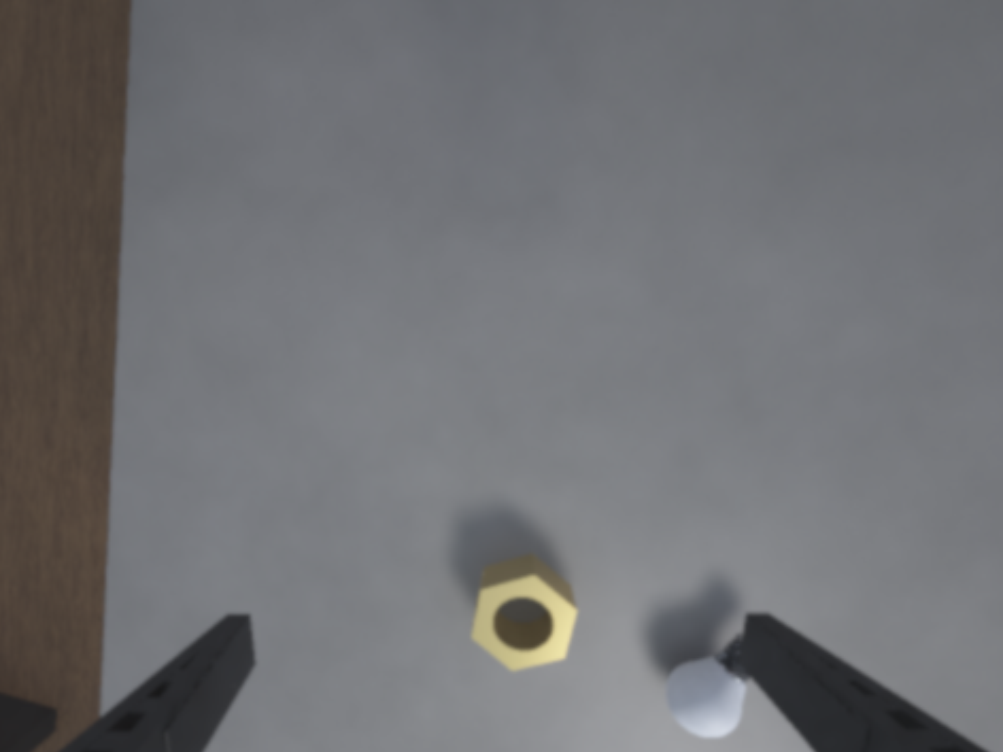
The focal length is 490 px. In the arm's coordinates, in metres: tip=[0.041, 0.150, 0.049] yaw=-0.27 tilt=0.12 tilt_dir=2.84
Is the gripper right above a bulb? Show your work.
Bulb: at (708, 691)
Going straight down, the gripper lands at: (504, 493)
Gap right in the picture ≈ 0.082 m
Gap up in the picture ≈ -0.071 m
Picture right, in the arm's axes = (cos(yaw), sin(yaw)) = (cos(-0.27), sin(-0.27)) = (0.964, -0.267)
Picture up, in the arm's axes = (-sin(yaw), cos(yaw)) = (0.267, 0.964)
Move = gap right * picture right + gap up * picture up = 0.082 * (0.964, -0.267) + (-0.071) * (0.267, 0.964) = (0.060, -0.090) m
Target = tip + move = (0.041, 0.150) + (0.060, -0.090) = (0.101, 0.060) m
Length of the move = sqrt(0.060^2 + (-0.090)^2) = 0.108 m
Lined up (within 0.02 m)? 0.108 >= 0.02, so no
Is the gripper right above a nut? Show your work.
Nut: at (523, 636)
Going straight down, the gripper lands at: (504, 493)
Gap right in the picture ≈ 0.010 m
Gap up in the picture ≈ -0.061 m
Picture right, in the arm's axes = (cos(yaw), sin(yaw)) = (cos(-0.27), sin(-0.27)) = (0.964, -0.267)
Picture up, in the arm's axes = (-sin(yaw), cos(yaw)) = (0.267, 0.964)
Move = gap right * picture right + gap up * picture up = 0.010 * (0.964, -0.267) + (-0.061) * (0.267, 0.964) = (-0.007, -0.061) m
Target = tip + move = (0.041, 0.150) + (-0.007, -0.061) = (0.034, 0.089) m
Length of the move = sqrt((-0.007)^2 + (-0.061)^2) = 0.061 m
Lined up (within 0.02 m)? 0.061 >= 0.02, so no
